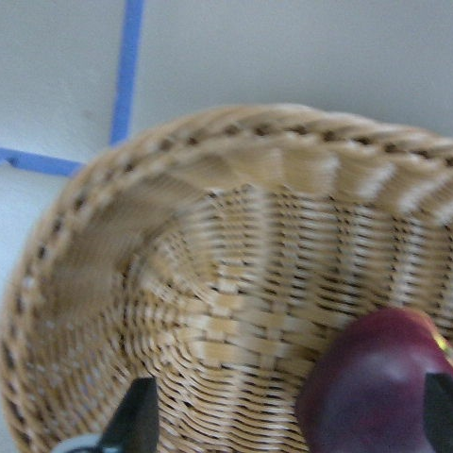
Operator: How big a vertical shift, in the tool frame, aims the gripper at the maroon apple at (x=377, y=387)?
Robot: Down 1.9 cm.
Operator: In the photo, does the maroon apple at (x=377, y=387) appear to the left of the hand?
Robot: No.
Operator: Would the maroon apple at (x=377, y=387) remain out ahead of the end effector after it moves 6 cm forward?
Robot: No.
